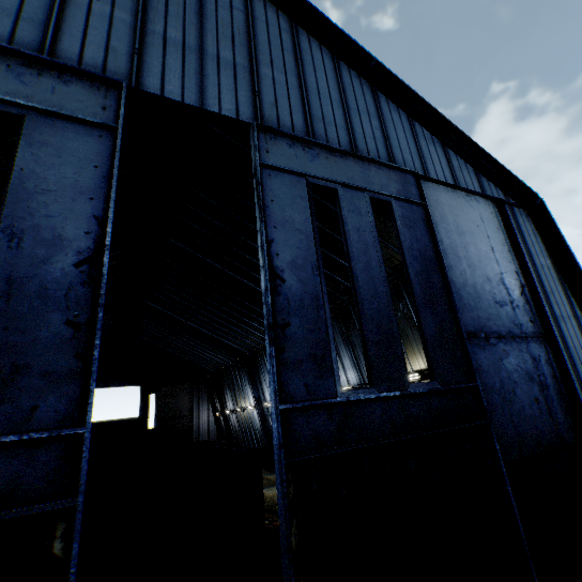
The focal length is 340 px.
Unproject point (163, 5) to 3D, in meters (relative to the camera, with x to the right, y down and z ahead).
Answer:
(-2.71, -6.10, 7.12)

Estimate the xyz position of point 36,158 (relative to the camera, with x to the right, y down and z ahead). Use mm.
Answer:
(-3520, -1850, 4823)

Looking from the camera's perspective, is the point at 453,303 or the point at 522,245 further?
the point at 522,245

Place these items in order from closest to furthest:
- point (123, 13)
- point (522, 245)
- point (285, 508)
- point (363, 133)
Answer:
point (285, 508) → point (123, 13) → point (363, 133) → point (522, 245)

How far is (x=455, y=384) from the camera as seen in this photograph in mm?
6867

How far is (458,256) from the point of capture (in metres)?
8.71

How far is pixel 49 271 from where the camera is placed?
444 centimetres

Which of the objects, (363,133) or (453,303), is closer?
(453,303)

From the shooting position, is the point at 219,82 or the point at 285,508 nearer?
the point at 285,508

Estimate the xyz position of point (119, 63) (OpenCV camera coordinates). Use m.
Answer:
(-3.10, -4.13, 6.14)

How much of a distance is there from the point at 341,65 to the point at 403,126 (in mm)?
2490

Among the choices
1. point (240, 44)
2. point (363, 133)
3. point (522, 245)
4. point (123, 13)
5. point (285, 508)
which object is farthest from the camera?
point (522, 245)

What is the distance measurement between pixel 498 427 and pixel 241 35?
10566 mm

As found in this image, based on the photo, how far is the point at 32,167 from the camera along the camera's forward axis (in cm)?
476

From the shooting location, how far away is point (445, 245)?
28.3 ft

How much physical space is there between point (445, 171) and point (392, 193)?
10.1 feet

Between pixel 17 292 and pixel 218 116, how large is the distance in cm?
462

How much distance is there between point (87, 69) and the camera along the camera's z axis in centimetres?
582

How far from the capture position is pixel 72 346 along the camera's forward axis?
4287 millimetres

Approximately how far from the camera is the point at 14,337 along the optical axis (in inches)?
160

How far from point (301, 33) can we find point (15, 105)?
7.40 meters

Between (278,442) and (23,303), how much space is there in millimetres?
3670

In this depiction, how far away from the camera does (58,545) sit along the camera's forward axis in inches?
146
